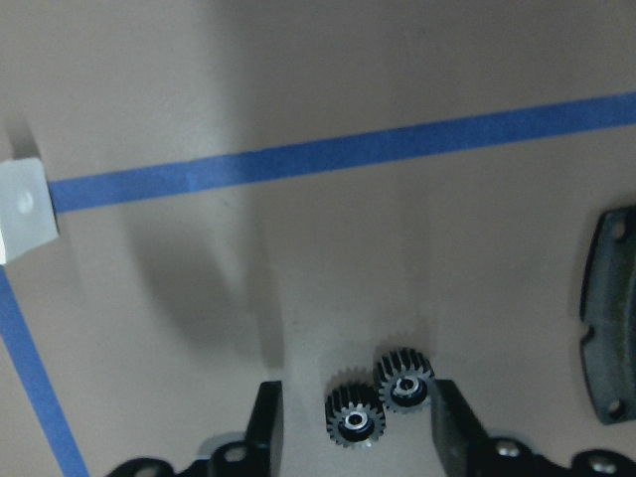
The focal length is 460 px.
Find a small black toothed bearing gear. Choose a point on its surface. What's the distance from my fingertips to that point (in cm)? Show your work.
Where the fingertips would meet: pixel (356, 405), depth ≈ 16.0 cm
Small black toothed bearing gear: pixel (354, 412), depth ≈ 16.7 cm
Ahead = object depth - fingertip depth = 16.7 - 16.0 = 0.7 cm
Right of the fingertips ≈ 0.0 cm
Down from the fingertips ≈ 0.5 cm
Total distance = sqrt(ahead^2 + right^2 + down^2) = sqrt(0.7^2 + 0.0^2 + 0.5^2) = 0.9 cm
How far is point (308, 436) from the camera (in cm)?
17.9
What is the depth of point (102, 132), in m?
0.137
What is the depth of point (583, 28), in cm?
13.5
